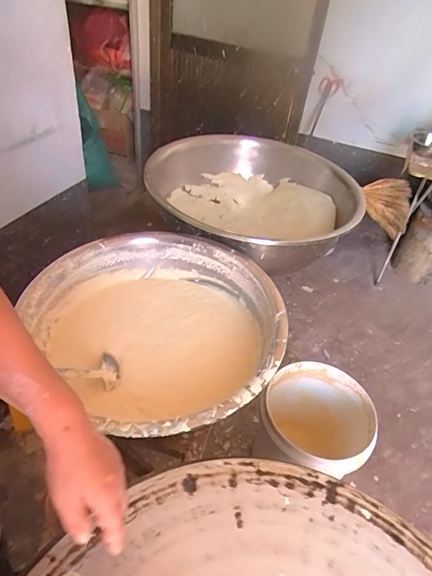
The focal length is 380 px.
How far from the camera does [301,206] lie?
4.637ft

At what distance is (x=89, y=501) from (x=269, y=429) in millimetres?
708

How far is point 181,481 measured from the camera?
0.530 meters

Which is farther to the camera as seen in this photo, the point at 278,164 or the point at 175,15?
the point at 175,15

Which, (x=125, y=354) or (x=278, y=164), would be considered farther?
(x=278, y=164)

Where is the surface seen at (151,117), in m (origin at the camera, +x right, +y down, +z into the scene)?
(-0.403, -1.073, 2.415)

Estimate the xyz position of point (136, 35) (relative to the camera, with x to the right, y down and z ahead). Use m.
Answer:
(-0.460, -1.456, 2.210)

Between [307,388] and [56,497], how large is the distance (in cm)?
101.8

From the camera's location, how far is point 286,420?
1380 millimetres

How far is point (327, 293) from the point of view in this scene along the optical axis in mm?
2022

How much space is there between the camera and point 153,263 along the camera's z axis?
41.35 inches

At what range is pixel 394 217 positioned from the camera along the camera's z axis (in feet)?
6.457

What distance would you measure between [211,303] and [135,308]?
0.196m

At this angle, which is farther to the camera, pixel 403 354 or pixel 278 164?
pixel 403 354

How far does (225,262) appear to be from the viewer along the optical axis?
1.001 meters

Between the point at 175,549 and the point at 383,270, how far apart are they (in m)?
1.994

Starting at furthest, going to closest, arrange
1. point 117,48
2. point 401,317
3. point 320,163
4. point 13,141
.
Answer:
point 117,48
point 401,317
point 320,163
point 13,141

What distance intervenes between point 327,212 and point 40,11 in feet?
3.534

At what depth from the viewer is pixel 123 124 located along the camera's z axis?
99.96 inches

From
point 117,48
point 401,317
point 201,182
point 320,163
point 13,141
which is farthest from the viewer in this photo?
point 117,48

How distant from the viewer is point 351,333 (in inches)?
70.08

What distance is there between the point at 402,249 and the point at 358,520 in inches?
73.25

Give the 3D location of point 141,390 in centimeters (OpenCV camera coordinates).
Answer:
(-15.9, 21.7, 81.5)
